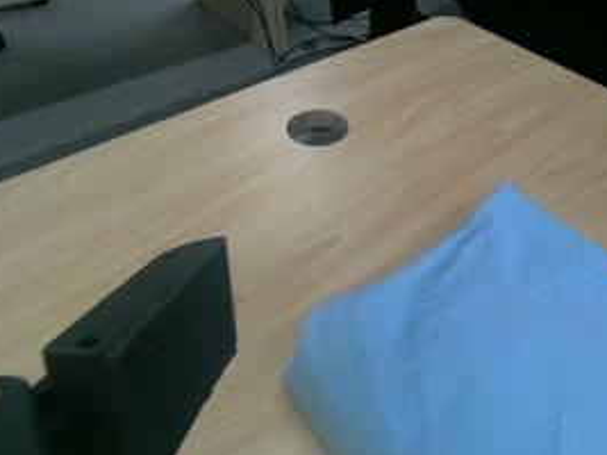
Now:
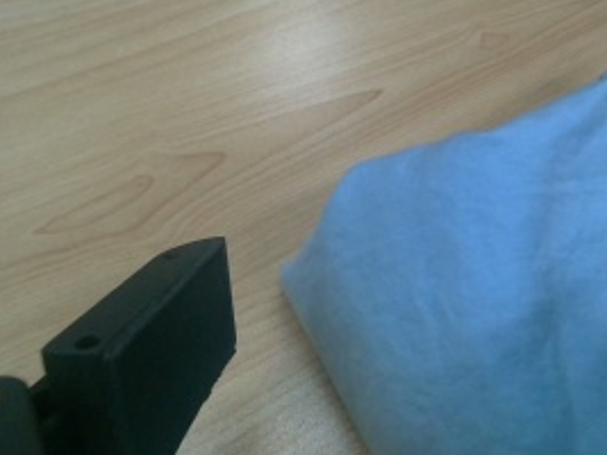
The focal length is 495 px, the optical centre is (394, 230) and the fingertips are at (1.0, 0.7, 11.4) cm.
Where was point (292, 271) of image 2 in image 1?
[287, 369]
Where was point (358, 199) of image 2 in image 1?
[317, 327]
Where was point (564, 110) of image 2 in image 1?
[426, 260]
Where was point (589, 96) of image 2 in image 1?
[444, 246]
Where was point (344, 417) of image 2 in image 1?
[325, 452]
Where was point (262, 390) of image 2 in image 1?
[274, 443]
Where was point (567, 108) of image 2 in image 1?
[427, 258]
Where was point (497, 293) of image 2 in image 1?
[387, 370]
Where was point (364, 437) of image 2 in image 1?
out of view
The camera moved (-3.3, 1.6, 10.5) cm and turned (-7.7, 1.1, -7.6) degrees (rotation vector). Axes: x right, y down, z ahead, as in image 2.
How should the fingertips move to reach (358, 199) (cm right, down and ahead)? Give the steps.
Same point in image 1: (317, 327)
Lens distortion: small
With the camera's turn undone = (317, 327) rotated by (7.7, -1.1, 7.6) degrees = (301, 248)
Disparity in x = 301 − 358 = -57 px
Pixels from centre = 301 − 394 = -93 px
Depth = (focal length × move right − pixels from centre × move ahead) ÷ disparity = (495 × (-3.3) − (-93) × 10.5) ÷ (-57) = (-1633.5 − (-976.5)) ÷ (-57) = -657 ÷ (-57) = 11.5 cm
Right of the camera = (x − centre x) × depth ÷ focal length = (358 − 394) × 11.5 ÷ 495 = -0.8 cm
Down from the camera = (y − centre y) × depth ÷ focal length = (199 − 230) × 11.5 ÷ 495 = -0.7 cm
From the fingertips = (right, down, depth) − fingertips = (-0.8, -0.7, 11.5) − (1.0, 0.7, 11.4) = (-1.8, -1.4, 0.1) cm
Between the fingers? maybe
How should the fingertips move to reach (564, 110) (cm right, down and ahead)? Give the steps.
Same point in image 1: (426, 260)
Lens distortion: small
With the camera's turn undone = (426, 260) rotated by (7.7, -1.1, 7.6) degrees = (417, 197)
Disparity in x = 417 − 564 = -147 px
Pixels from centre = 417 − 394 = 23 px
Depth = (focal length × move right − pixels from centre × move ahead) ÷ disparity = (495 × (-3.3) − 23 × 10.5) ÷ (-147) = (-1633.5 − 241.5) ÷ (-147) = -1875 ÷ (-147) = 12.8 cm
Right of the camera = (x − centre x) × depth ÷ focal length = (564 − 394) × 12.8 ÷ 495 = 4.4 cm
Down from the camera = (y − centre y) × depth ÷ focal length = (110 − 230) × 12.8 ÷ 495 = -3.1 cm
From the fingertips = (right, down, depth) − fingertips = (4.4, -3.1, 12.8) − (1.0, 0.7, 11.4) = (3.4, -3.8, 1.4) cm
Between the fingers? no
